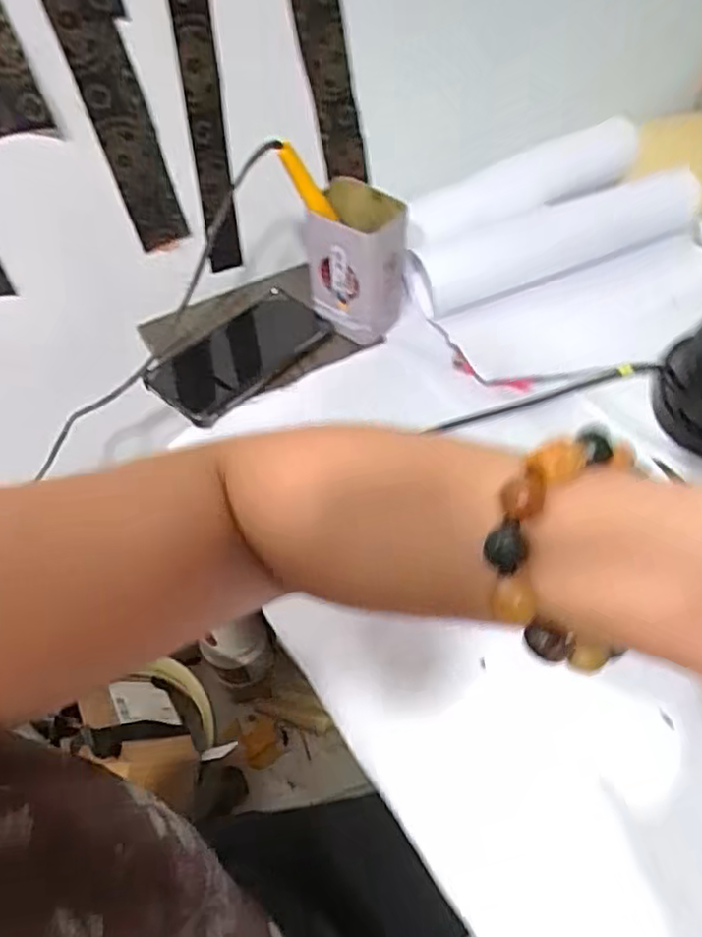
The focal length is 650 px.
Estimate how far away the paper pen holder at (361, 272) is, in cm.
57.8
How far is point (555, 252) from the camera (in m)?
0.64
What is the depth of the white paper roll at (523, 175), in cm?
67.2
